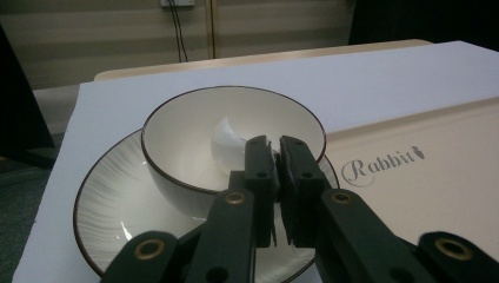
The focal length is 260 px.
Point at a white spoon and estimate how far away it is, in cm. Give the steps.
Position in the image: (227, 143)
Edge pixels: (214, 158), (240, 136)
Size in the image = sqrt((240 - 214)^2 + (158 - 136)^2) = 34 px
True size: about 2.8 cm
Depth = focal length * true size / size in the image = 260 * 2.8 / 34 = 21.4 cm
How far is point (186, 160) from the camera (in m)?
0.190
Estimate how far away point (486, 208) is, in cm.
20.5
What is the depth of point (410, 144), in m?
0.268
